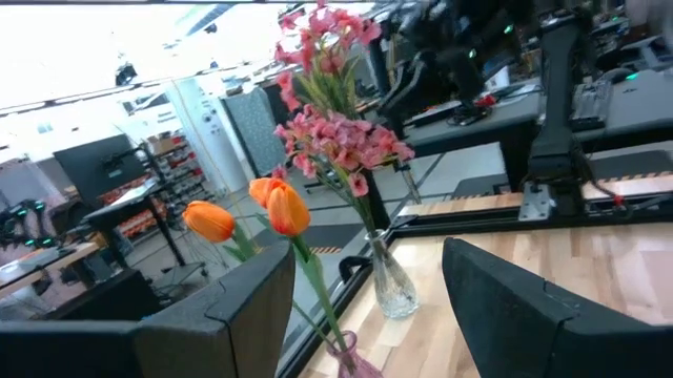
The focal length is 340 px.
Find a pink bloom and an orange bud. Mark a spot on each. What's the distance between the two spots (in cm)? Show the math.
Pink bloom: pixel (355, 179), depth ~ 43.3 cm
Orange bud: pixel (208, 219), depth ~ 30.0 cm
Gap across the image ~ 14.2 cm
Depth gap = 43.3 - 30.0 = 13.3 cm
Distance = sqrt(gap across the image**2 + depth gap**2) = sqrt(14.2**2 + 13.3**2) = 19.5 cm
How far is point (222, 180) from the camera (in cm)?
552.0
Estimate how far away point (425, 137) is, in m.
1.094
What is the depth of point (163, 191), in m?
3.067
